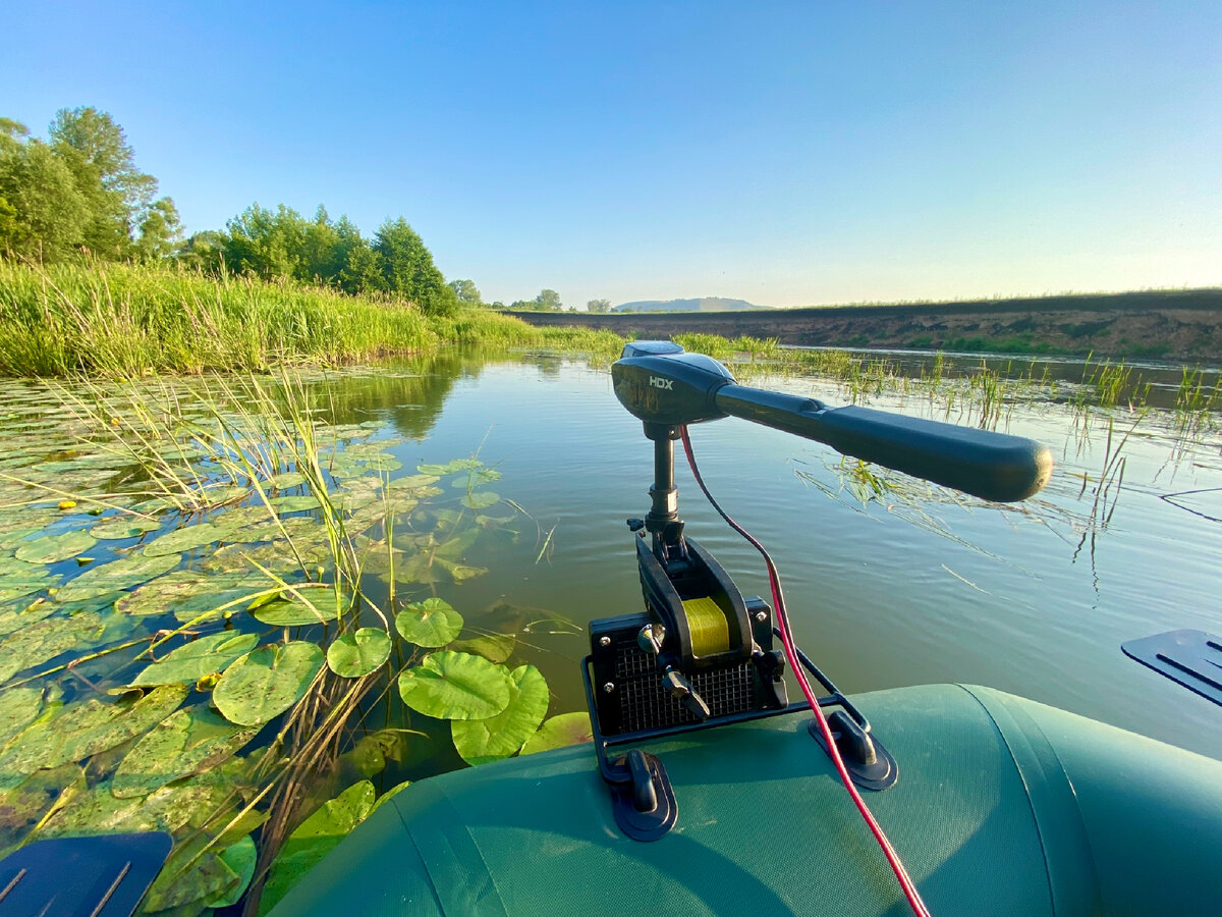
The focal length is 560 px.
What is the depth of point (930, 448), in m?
0.356
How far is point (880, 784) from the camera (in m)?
0.461
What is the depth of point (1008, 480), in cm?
33.9
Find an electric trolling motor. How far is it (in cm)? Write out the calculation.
Location: (708, 609)
Edge pixels: (612, 807), (854, 408)
Apparent span = sqrt((854 - 612)^2 + (807 - 408)^2) = 467 px
Physical span: about 42.1 cm
Depth = focal length * physical span / apparent span = 560 * 42.1 / 467 = 50.5 cm
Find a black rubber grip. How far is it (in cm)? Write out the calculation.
Location: (904, 442)
Edge pixels: (716, 396), (1049, 477)
Apparent span = sqrt((1049 - 716)^2 + (477 - 396)^2) = 343 px
Physical span: about 22.1 cm
Depth = focal length * physical span / apparent span = 560 * 22.1 / 343 = 36.1 cm
